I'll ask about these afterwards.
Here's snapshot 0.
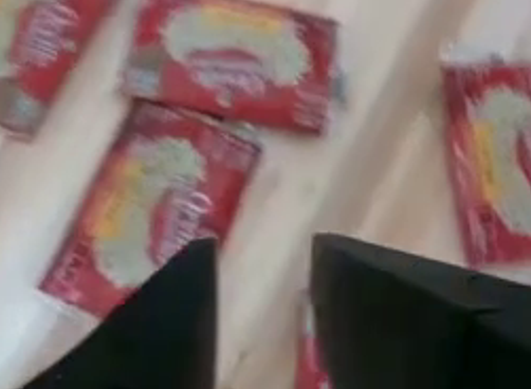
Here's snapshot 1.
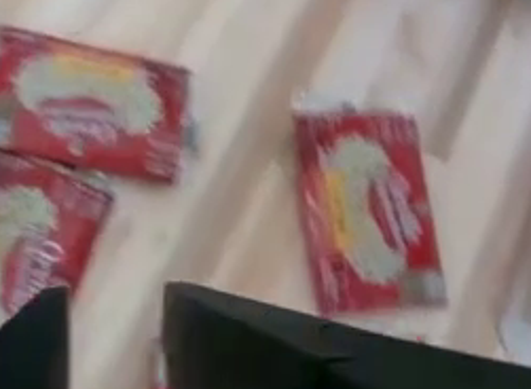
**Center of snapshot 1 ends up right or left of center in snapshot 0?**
right

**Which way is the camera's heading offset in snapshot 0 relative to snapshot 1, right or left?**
left

